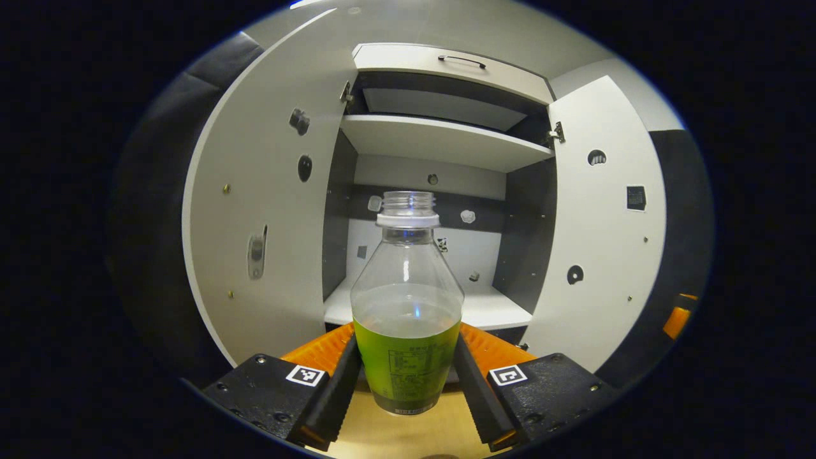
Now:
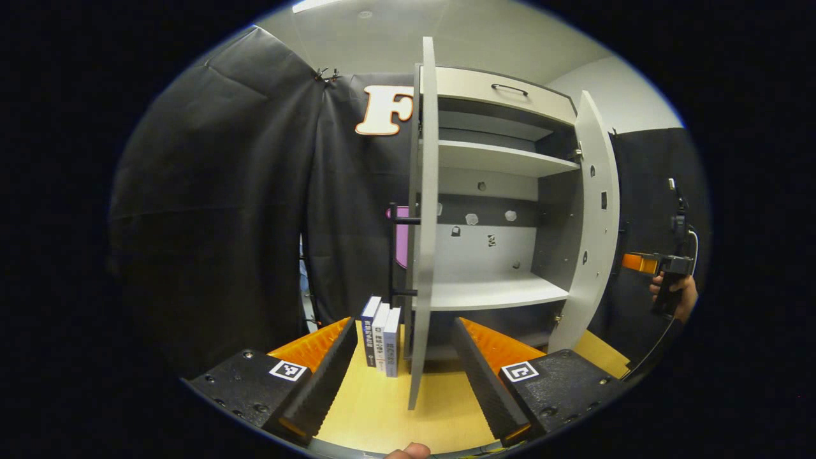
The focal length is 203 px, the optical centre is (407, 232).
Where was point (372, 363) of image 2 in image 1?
hidden
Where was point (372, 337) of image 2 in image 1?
hidden
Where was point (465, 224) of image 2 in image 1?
hidden
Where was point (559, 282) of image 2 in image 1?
[523, 302]
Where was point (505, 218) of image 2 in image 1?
[460, 219]
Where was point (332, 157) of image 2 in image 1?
hidden
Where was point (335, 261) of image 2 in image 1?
hidden
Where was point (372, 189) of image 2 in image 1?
hidden
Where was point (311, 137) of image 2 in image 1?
hidden
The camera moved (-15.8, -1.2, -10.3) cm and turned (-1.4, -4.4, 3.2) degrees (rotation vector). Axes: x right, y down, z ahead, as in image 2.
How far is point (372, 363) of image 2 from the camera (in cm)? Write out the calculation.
Match in image 1: hidden, so can't triangulate
Depth ≈ 56.5 cm
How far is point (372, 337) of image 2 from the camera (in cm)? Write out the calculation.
Match in image 1: hidden, so can't triangulate
Depth ≈ 52.6 cm
